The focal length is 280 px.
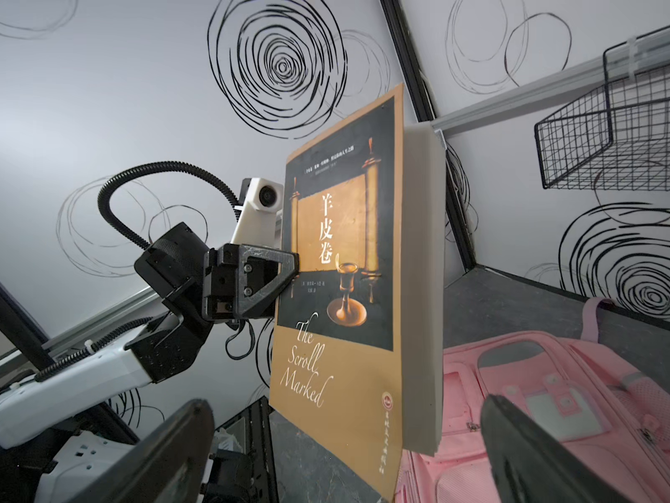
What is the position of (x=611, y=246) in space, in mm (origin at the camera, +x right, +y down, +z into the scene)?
(539, -10, 527)

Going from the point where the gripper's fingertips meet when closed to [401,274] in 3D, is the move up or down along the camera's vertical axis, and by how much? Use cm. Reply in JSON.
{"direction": "up", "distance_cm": 3.8}

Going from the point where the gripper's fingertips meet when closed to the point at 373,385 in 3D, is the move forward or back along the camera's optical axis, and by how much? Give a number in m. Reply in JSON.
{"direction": "forward", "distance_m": 0.069}

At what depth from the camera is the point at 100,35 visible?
551mm

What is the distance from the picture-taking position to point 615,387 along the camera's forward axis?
1.239 feet

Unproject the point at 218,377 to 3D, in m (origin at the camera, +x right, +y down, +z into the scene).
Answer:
(-0.298, 0.302, 0.734)

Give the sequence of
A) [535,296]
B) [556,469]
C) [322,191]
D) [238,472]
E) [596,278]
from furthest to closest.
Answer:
[535,296] > [596,278] > [238,472] > [322,191] > [556,469]

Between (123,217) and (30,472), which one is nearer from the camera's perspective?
(30,472)

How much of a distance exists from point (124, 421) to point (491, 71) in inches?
43.11

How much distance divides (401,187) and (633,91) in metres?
0.463

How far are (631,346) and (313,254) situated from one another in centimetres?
58.8

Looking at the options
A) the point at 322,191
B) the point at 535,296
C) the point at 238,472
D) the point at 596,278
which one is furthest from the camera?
the point at 535,296

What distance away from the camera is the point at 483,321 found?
0.651 m

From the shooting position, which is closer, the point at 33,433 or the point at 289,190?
the point at 289,190

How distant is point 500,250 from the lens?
792 millimetres

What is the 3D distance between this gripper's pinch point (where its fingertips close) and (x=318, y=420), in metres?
0.114

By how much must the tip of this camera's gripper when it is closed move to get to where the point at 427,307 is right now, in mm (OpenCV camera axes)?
(51, -20, 68)

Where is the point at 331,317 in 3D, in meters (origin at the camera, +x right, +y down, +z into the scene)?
(-0.002, 0.043, 0.197)

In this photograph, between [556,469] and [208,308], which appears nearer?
[556,469]

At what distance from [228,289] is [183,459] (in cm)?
20.7

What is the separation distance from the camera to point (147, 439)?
0.246 feet

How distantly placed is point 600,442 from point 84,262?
90.7 cm

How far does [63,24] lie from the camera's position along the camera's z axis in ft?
1.751

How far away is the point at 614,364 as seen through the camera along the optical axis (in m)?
0.404

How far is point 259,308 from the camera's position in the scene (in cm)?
26.1

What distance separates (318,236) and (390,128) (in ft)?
0.298

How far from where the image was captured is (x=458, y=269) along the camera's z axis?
91.1cm
